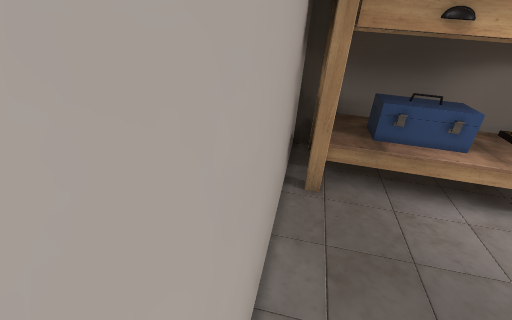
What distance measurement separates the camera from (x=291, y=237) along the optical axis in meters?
0.995

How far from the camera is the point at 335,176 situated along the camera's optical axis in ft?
4.683

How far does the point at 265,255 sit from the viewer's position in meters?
0.887

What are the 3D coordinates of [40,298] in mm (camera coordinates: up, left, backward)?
(-34, 54, -67)

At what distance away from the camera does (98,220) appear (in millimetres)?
83

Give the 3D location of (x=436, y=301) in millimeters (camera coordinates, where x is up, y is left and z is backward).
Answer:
(-418, -534, -798)

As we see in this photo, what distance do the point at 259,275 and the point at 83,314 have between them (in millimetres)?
742

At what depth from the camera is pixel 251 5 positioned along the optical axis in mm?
220

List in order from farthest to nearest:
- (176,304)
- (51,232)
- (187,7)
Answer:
(176,304)
(187,7)
(51,232)

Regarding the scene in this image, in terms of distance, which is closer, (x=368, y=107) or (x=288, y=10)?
(x=288, y=10)

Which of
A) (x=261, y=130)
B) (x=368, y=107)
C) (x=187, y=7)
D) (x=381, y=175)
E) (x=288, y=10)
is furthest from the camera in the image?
(x=368, y=107)

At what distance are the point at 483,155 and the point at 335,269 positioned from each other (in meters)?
0.885

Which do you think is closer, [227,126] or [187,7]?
[187,7]

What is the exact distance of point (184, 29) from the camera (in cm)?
11.7

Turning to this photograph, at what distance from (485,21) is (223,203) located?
1.127m

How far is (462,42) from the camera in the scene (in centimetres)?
138.2

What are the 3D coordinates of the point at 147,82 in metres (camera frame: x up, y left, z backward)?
(0.028, 0.039, -0.097)

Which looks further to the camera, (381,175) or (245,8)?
(381,175)

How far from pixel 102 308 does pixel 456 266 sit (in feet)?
3.801

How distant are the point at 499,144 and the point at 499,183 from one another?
0.340m

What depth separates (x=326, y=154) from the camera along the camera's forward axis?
1187 millimetres

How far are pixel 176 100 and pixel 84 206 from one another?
60 mm

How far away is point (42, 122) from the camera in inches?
2.37
